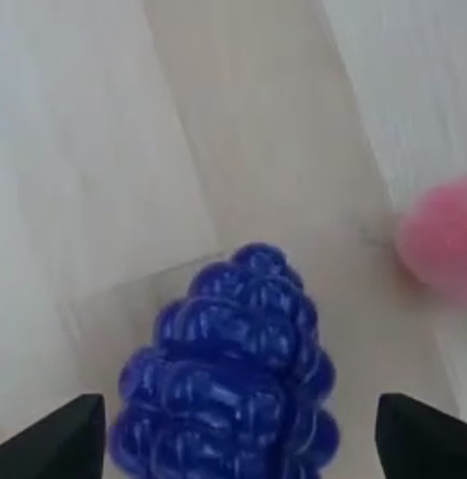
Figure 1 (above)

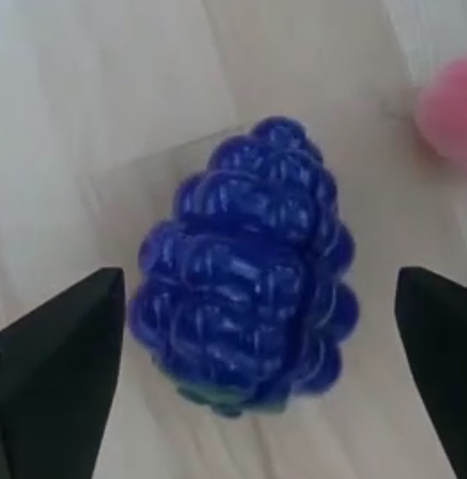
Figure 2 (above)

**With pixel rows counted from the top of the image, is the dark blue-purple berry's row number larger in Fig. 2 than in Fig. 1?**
no

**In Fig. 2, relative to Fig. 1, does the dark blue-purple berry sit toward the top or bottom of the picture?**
top

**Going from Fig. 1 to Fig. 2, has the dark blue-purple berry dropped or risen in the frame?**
risen

